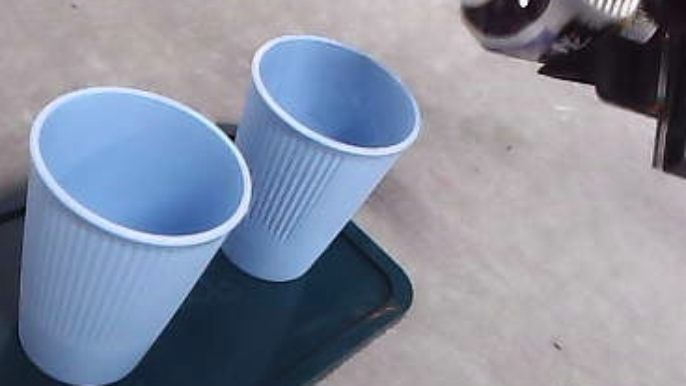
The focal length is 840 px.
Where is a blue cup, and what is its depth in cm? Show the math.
Location: (137, 183)
Endpoints: (124, 375), (145, 92)
Size in the image = √((145 − 124)² + (375 − 92)²) = 284 px
True size ≈ 12.2 cm
Depth = focal length × true size ÷ size in the image = 840 × 12.2 ÷ 284 = 36.1 cm
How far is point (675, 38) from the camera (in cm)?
34.3
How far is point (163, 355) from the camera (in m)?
0.398
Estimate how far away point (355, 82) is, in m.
0.437
